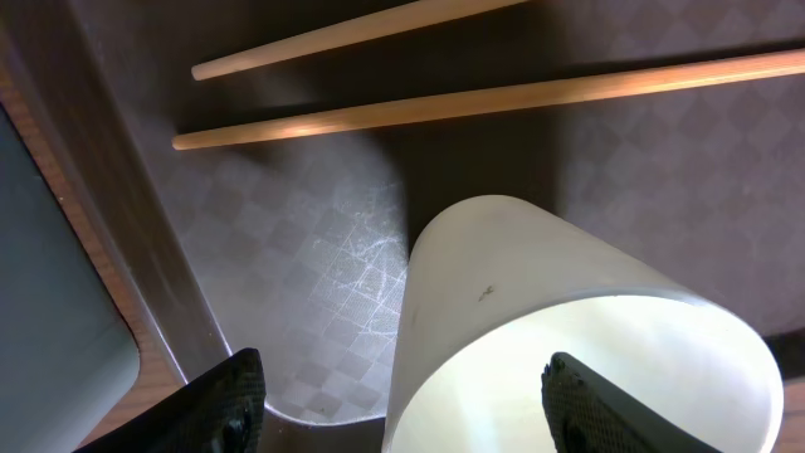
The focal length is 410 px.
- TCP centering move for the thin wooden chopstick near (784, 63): 126 millimetres right and 62 millimetres up
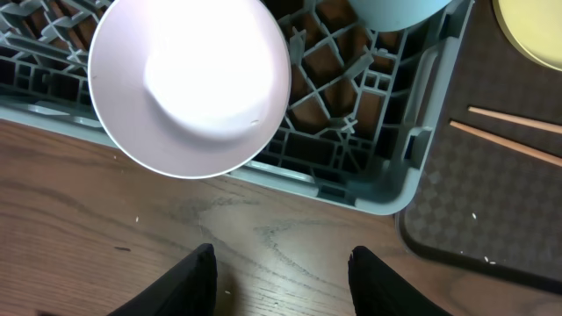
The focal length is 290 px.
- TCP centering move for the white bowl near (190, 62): 62 millimetres left and 46 millimetres up
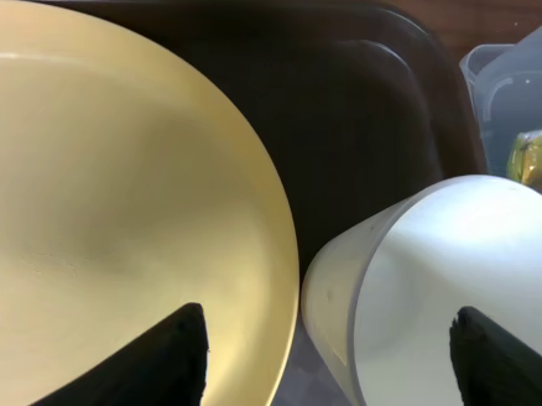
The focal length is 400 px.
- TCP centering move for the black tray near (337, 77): 3 millimetres right and 33 millimetres up
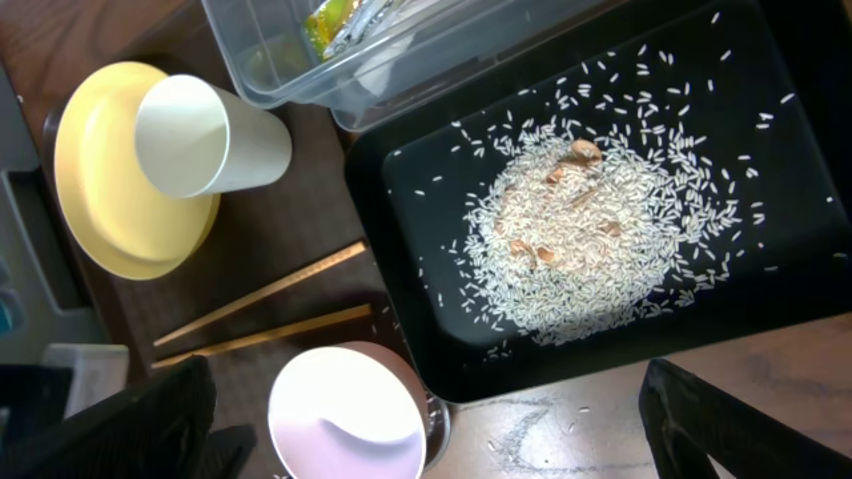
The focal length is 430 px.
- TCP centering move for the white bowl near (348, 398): 59 millimetres left and 185 millimetres down
